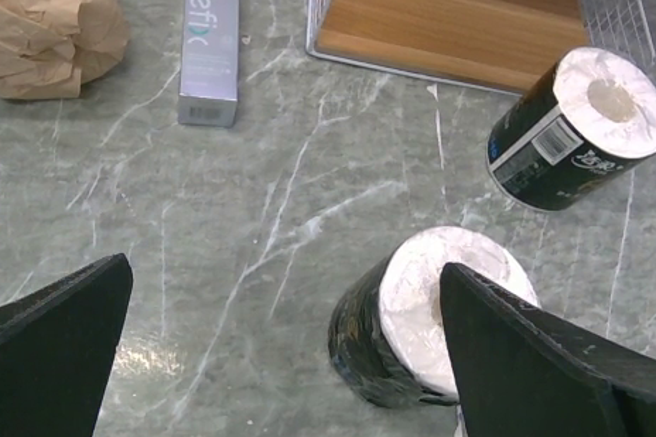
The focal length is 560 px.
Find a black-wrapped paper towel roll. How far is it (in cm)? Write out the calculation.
Pixel: (591, 119)
Edges: (531, 89), (617, 175)
Apparent size = √((617 − 531)² + (175 − 89)²) = 122 px
True size ≈ 9.1 cm
Depth = focal length × true size / apparent size = 560 × 9.1 / 122 = 41.8 cm
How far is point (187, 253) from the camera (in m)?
0.40
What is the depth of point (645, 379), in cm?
7.2
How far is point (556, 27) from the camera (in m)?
0.57
